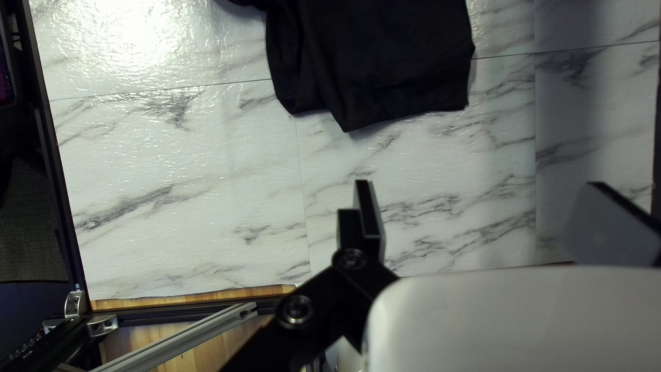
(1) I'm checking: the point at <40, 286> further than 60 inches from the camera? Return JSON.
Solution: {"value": false}
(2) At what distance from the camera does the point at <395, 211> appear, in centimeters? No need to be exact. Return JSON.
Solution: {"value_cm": 48}
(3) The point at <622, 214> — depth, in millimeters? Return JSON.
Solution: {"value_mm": 122}
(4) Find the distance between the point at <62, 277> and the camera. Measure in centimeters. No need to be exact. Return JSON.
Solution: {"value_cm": 143}
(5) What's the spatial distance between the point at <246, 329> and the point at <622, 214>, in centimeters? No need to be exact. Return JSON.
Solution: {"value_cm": 48}
